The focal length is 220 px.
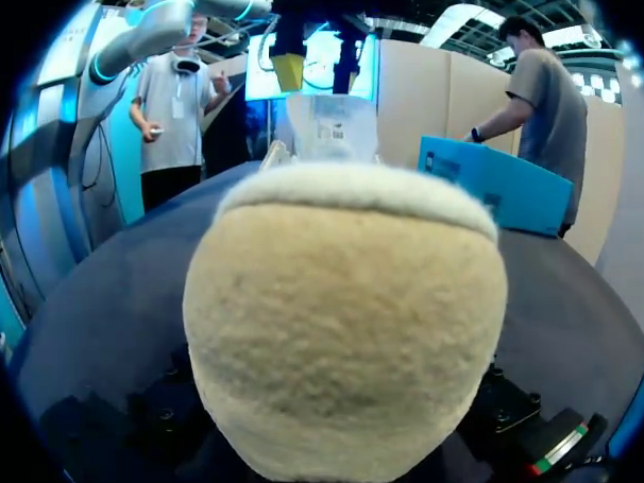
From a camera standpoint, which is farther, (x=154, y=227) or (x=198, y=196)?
(x=198, y=196)

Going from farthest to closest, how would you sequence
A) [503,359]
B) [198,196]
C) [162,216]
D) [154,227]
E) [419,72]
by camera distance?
[419,72]
[198,196]
[162,216]
[154,227]
[503,359]

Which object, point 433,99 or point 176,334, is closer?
point 176,334

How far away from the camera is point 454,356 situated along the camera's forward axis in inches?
1.42

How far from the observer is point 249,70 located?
1411 millimetres

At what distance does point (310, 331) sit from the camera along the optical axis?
0.038 metres

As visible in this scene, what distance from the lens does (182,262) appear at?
218mm

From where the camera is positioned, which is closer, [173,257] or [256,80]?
[173,257]

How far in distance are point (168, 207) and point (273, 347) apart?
48.8 cm

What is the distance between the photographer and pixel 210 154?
164.8cm

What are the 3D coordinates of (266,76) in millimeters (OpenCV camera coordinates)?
(-481, -1364, 1447)

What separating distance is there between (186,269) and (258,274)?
214 mm

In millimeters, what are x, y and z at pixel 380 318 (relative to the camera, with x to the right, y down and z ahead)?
(10, 14, 37)

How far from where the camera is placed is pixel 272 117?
180.4 centimetres

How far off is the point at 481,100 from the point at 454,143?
6.362ft

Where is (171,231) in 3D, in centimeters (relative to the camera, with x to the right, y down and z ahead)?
(-23.2, -1.7, 28.9)

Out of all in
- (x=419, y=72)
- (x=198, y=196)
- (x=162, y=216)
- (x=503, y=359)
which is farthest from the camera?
(x=419, y=72)

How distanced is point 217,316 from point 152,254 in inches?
10.84

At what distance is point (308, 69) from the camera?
142.0 cm

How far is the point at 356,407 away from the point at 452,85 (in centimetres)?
230.8

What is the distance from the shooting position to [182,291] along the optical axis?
17.6 cm

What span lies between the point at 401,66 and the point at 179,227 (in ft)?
6.899

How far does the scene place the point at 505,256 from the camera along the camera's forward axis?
0.777ft
